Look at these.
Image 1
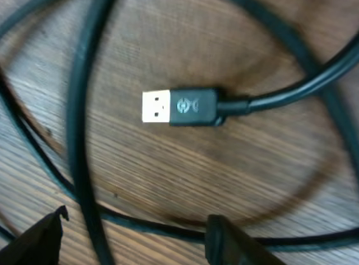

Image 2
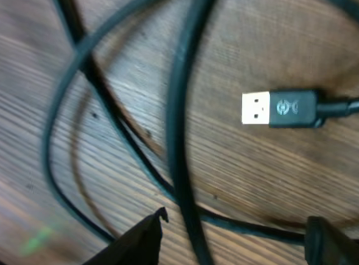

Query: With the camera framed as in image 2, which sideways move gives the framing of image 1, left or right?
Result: Right
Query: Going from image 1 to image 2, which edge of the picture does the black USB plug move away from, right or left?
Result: Left
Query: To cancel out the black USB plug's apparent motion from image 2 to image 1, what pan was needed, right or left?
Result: Left
